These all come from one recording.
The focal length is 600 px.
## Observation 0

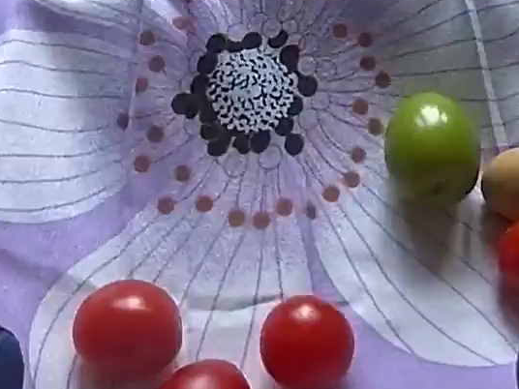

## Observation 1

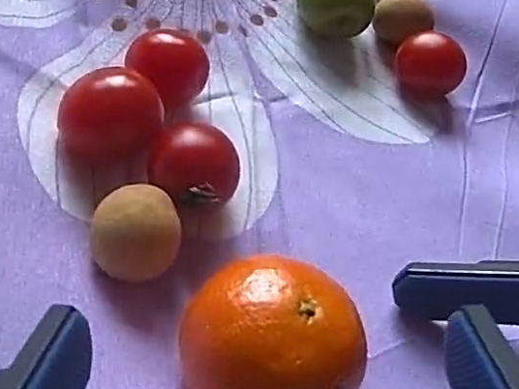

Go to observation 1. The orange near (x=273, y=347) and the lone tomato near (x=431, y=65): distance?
The vector from the orange near (x=273, y=347) to the lone tomato near (x=431, y=65) has a length of 145 mm.
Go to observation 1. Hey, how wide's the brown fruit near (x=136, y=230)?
Edge to edge, the brown fruit near (x=136, y=230) spans 24 mm.
